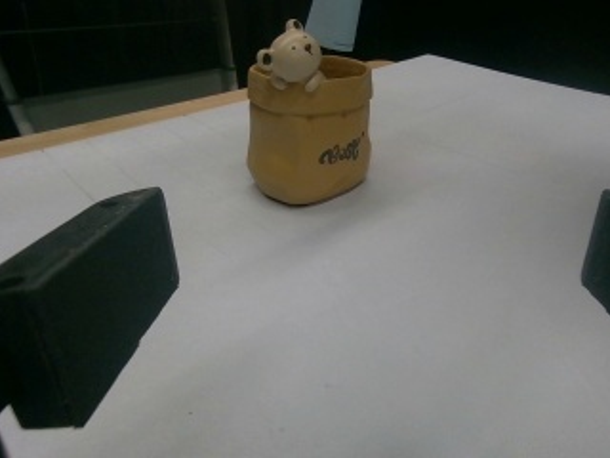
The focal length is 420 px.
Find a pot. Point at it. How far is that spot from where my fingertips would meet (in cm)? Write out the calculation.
Where the fingertips would meet: at (377, 211), depth ≈ 10.8 cm
Pot: at (307, 134), depth ≈ 24.1 cm
Forward = object depth - fingertip depth = 24.1 - 10.8 = 13.3 cm
Right of the fingertips ≈ -3.5 cm
Down from the fingertips ≈ -5.1 cm
Straight-line distance = sqrt(forward^2 + right^2 + down^2) = sqrt(13.3^2 + (-3.5)^2 + (-5.1)^2) = 14.7 cm
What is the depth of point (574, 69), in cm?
64.4
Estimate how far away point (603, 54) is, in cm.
60.6
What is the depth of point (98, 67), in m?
1.46
